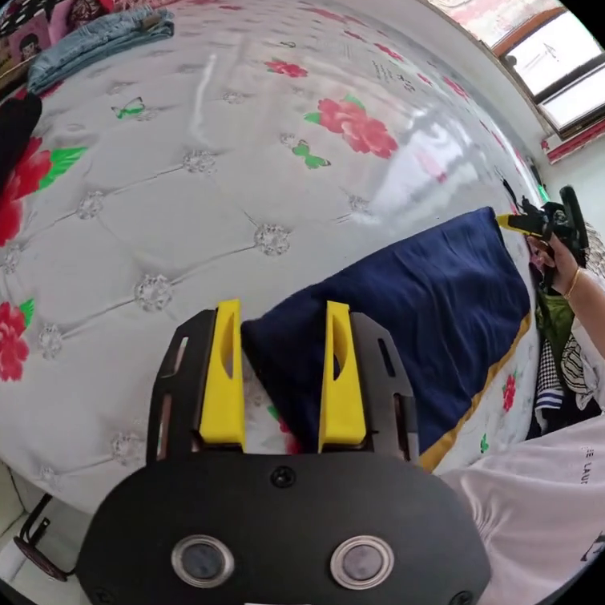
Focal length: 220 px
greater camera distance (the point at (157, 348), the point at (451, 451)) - The point at (451, 451).
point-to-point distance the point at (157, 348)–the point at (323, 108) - 429 millimetres.
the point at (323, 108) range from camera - 302 millimetres.
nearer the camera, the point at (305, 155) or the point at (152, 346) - The point at (152, 346).
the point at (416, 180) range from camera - 336 millimetres.
